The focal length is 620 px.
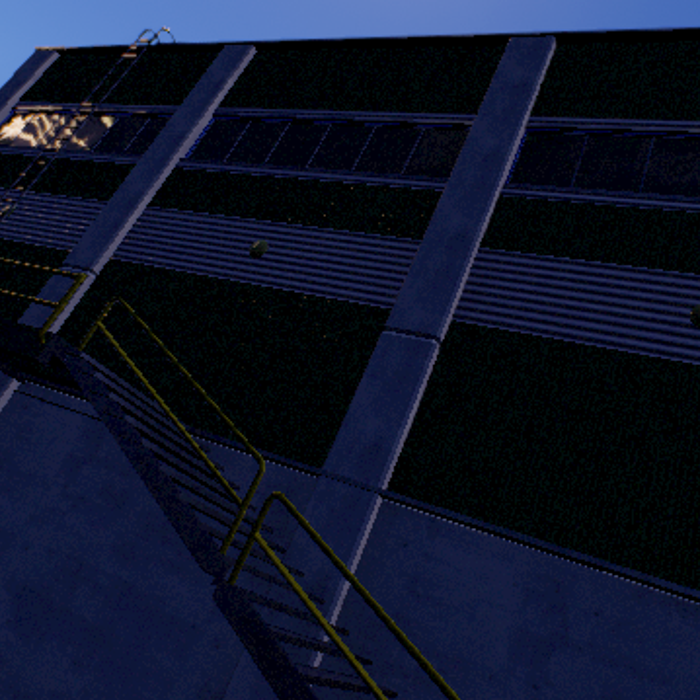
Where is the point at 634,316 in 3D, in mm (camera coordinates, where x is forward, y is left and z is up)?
(8878, -4226, 518)

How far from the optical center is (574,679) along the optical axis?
713 cm

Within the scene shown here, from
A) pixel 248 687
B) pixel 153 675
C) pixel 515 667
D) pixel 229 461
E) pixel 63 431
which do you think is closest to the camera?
pixel 515 667

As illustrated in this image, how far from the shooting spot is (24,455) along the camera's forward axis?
11.8 meters

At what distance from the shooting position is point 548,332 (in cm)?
926

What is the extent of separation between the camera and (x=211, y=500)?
824cm

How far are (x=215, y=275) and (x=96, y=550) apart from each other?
204 inches

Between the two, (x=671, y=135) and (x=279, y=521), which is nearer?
(x=279, y=521)

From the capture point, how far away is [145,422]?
8.74 meters

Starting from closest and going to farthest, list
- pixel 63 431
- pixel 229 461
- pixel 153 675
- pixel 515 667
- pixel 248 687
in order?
pixel 515 667, pixel 248 687, pixel 153 675, pixel 229 461, pixel 63 431

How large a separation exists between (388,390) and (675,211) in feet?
17.8

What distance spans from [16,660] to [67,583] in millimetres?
1114

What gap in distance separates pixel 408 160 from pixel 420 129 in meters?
0.92

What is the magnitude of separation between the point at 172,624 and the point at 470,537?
433 centimetres

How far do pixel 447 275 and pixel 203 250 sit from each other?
17.8ft

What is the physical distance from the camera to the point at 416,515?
8.68 metres

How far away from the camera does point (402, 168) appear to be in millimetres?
12314

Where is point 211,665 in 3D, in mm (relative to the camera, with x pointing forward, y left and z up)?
(8746, 1758, -4078)

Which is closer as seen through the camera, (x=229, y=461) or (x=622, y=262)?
(x=622, y=262)

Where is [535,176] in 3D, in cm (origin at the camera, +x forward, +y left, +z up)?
(1100, -344, 323)

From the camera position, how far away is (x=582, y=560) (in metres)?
7.45

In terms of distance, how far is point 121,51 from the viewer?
61.3 ft

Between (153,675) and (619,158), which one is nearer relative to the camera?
(153,675)
